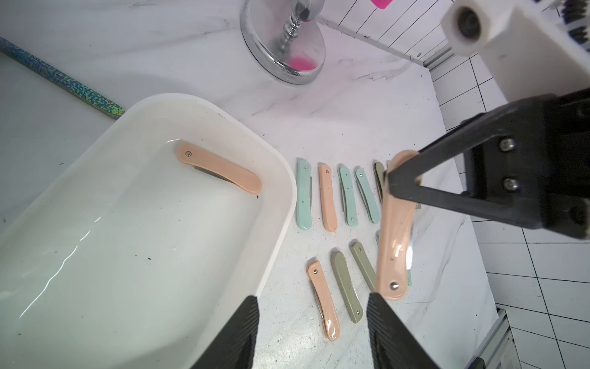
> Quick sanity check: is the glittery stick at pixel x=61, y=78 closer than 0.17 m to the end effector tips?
no
